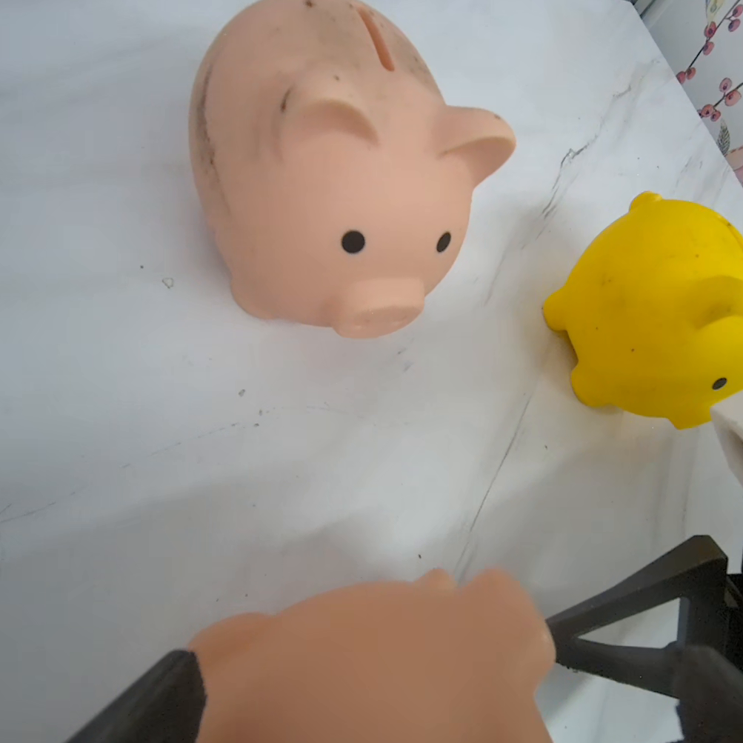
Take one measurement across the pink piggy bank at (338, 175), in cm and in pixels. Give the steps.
Physical size ≈ 10.1 cm
Endpoints: (192, 97), (461, 241)
Apparent size = √((461 − 192)² + (241 − 97)²) = 305 px
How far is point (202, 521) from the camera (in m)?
0.178
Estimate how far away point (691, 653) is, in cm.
9.5
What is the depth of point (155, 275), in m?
0.201
